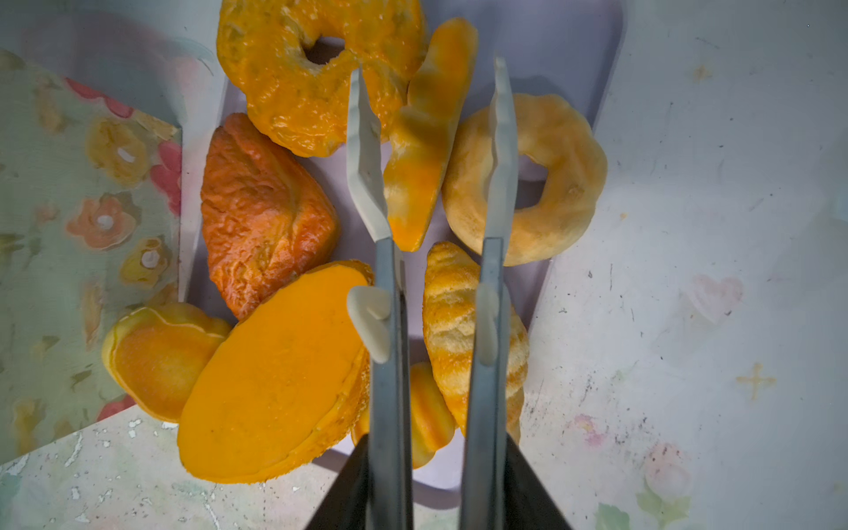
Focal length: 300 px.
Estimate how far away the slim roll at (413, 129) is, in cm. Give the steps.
True span ~ 3.8 cm
Edge pixels: (391, 123), (454, 140)
Apparent span = sqrt((454 - 391)**2 + (140 - 123)**2) = 65 px
Depth = focal length * true span / apparent span = 300 * 3.8 / 65 = 17.5 cm
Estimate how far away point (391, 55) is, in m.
0.186
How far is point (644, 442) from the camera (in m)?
0.233
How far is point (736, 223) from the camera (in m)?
0.213
